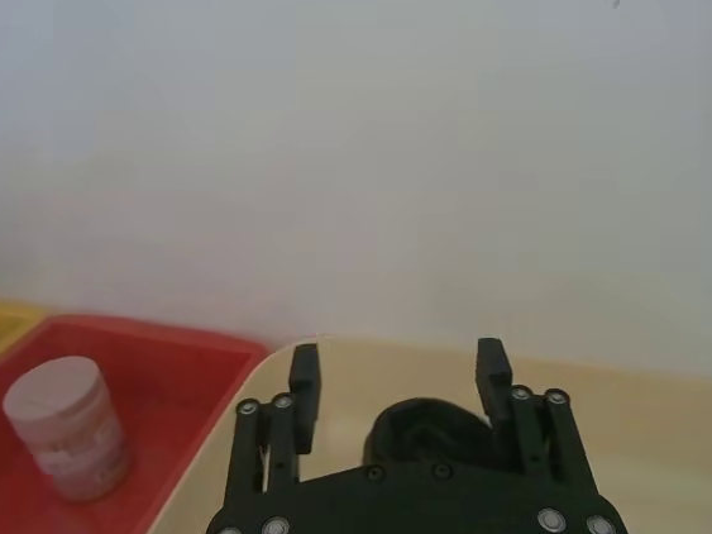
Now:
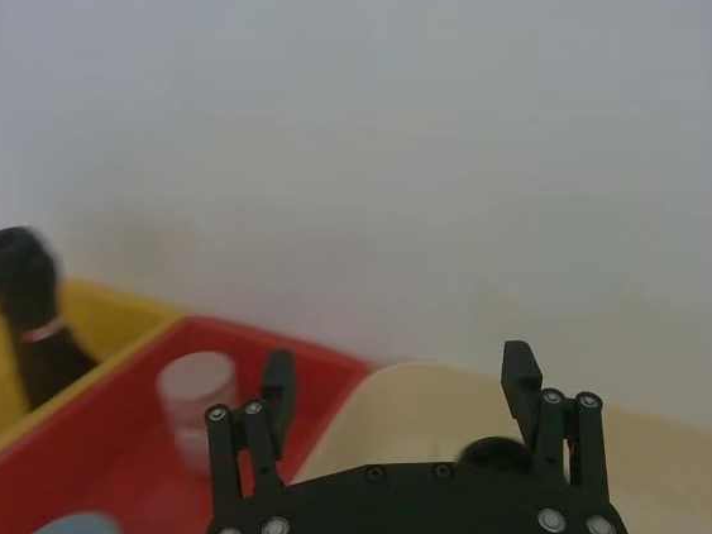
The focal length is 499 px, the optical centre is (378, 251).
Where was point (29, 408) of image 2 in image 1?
out of view
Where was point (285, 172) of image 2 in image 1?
[135, 134]
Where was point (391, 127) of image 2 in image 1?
[248, 66]
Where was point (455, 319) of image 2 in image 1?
[356, 285]
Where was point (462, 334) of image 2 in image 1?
[365, 301]
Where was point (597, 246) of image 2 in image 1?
[497, 186]
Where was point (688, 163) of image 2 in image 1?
[585, 80]
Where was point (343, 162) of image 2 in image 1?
[200, 115]
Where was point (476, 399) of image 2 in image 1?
[387, 369]
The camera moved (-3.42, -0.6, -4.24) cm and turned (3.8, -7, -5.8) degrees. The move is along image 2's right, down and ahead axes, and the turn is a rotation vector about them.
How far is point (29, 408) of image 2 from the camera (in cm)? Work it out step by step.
Same point in image 1: out of view, so can't triangulate
Depth ~ 40.3 cm
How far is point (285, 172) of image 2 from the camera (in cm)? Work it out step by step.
Same point in image 1: (135, 134)
Lens distortion: small
Corrected for the turn = (135, 134) rotated by (-3.8, 7, 5.8) degrees = (220, 154)
Parallax in x = 220 - 285 = -65 px
Pixels from centre = 220 - 378 = -158 px
Depth = (focal length * move right - pixels from centre * move ahead) / parallax = (499 * (-3.42) - (-158) * (-4.24)) / (-65) = (-1706.58 - 669.92) / (-65) = -2376.5 / (-65) = 36.6 cm
